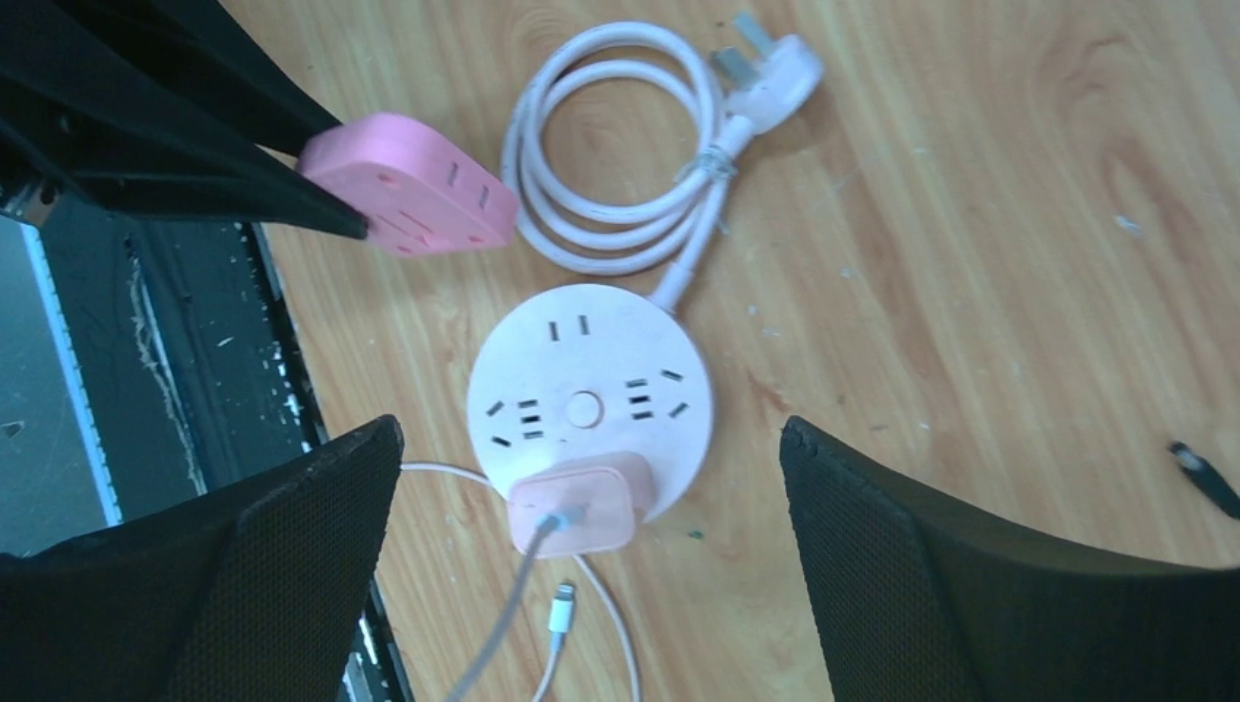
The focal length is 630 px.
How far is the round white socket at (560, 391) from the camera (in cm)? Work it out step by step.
Actual span ≈ 9.9 cm
Edges: (472, 377), (713, 416)
Span in pixels = √((713 − 472)² + (416 − 377)²) = 244 px
Depth = focal length × actual span ÷ span in pixels = 630 × 9.9 ÷ 244 = 25.6 cm
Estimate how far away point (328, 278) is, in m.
0.307
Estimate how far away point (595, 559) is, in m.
0.279
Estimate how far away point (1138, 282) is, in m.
0.236
